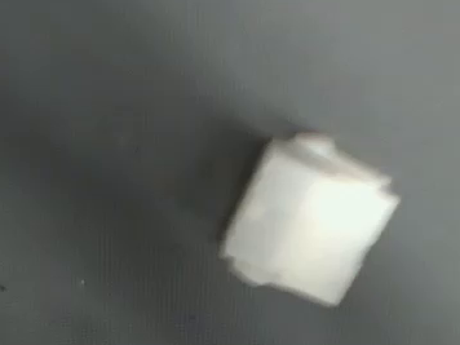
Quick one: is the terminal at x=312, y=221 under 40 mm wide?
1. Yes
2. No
1
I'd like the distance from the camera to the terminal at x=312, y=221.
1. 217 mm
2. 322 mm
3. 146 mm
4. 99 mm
3
